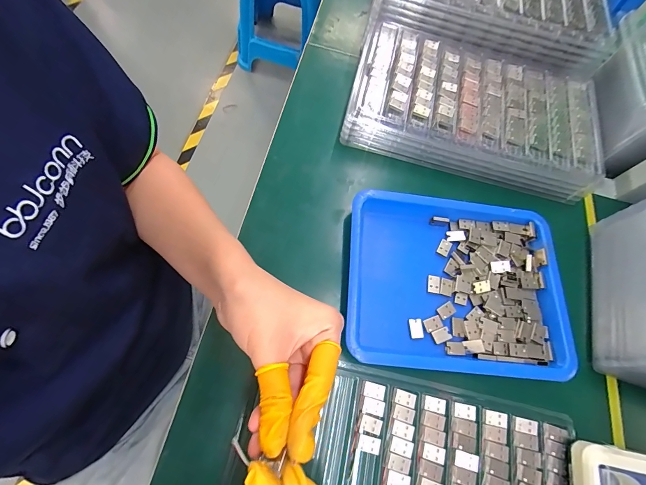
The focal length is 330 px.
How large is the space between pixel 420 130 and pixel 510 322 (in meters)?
0.222

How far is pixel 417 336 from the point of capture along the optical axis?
1.027 ft

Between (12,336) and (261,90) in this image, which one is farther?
(261,90)

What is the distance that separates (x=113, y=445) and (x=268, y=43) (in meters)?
1.451

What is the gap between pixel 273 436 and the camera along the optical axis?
0.571 ft

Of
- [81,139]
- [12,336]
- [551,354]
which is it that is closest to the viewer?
[12,336]

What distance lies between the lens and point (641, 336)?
0.991 feet

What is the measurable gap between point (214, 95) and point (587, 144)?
4.480 ft

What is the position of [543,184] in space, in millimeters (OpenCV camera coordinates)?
(258, -68, 385)

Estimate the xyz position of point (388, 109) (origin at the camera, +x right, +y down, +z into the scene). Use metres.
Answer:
(0.074, -0.151, 0.373)

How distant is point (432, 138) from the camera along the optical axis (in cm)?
36.7

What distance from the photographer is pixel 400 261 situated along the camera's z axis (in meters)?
0.339

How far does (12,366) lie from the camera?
8.16 inches

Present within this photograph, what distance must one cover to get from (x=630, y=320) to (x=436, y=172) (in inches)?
9.43

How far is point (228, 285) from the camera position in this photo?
0.221 m

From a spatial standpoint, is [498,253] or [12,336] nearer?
[12,336]

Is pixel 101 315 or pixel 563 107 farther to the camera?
pixel 563 107

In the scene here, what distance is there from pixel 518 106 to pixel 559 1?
150 mm

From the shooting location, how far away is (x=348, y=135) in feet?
1.263

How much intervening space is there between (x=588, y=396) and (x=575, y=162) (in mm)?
249

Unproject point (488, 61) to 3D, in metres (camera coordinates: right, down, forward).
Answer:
(0.210, -0.230, 0.417)

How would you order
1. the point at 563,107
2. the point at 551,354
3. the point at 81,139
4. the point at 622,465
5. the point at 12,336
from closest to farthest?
the point at 12,336 < the point at 81,139 < the point at 622,465 < the point at 551,354 < the point at 563,107

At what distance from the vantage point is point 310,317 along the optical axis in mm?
216
